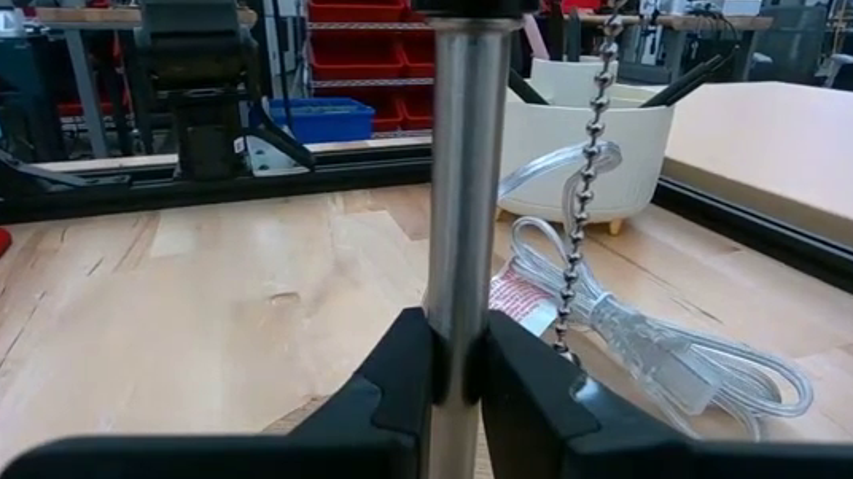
[request] In the gripper frame, how far must I translate up or down so I'm aligned with the pole at (462, 188)?
a. 3.4 centimetres down
b. 3.4 centimetres up
[reply] b.
